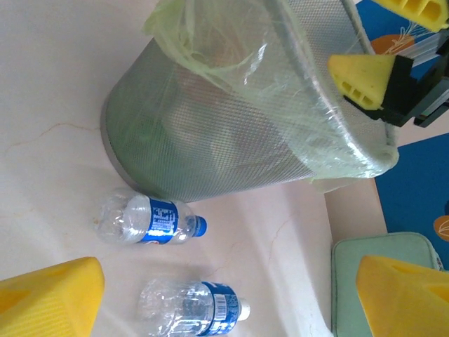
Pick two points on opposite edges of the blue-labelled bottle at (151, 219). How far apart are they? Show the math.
True size ≈ 5.2 cm
Endpoints: (151, 197), (151, 242)
Size in pixels = 242 - 197 = 45 px
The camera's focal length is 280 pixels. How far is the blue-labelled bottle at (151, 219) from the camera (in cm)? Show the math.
Depth = focal length × true size / size in pixels = 280 × 5.2 / 45 = 32.4 cm
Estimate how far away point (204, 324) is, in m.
0.325
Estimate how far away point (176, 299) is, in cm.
31.3
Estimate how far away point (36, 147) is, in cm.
29.9
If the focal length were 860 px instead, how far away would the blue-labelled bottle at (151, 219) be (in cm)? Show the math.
Depth = focal length × true size / size in pixels = 860 × 5.2 / 45 = 99.4 cm
